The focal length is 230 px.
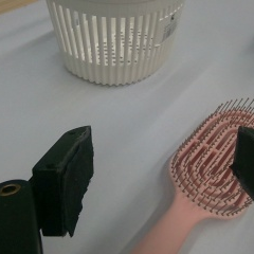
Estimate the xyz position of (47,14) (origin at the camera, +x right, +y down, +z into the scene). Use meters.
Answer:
(-0.116, -0.165, 0.344)

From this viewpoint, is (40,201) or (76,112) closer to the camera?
(40,201)

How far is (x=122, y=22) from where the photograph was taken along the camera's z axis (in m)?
0.204

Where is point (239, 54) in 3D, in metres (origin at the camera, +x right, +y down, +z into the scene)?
(0.161, -0.103, 0.315)

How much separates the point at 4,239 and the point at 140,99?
21.2 cm

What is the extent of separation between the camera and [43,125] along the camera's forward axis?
22.6 cm

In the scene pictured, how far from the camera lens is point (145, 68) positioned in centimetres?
25.5

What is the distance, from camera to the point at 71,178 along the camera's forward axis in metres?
0.077

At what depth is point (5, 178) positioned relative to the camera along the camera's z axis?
0.194 m

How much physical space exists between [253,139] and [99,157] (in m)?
0.145

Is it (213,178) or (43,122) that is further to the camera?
(43,122)

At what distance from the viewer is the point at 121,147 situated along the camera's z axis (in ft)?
0.707

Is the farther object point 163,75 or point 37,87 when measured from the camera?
point 163,75

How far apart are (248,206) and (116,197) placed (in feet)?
0.364

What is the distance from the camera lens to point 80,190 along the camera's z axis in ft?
0.287

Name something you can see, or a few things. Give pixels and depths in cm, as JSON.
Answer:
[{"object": "handle", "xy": [173, 224], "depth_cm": 15.2}]

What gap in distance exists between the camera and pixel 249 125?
22.3 centimetres

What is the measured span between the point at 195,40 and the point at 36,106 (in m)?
0.235
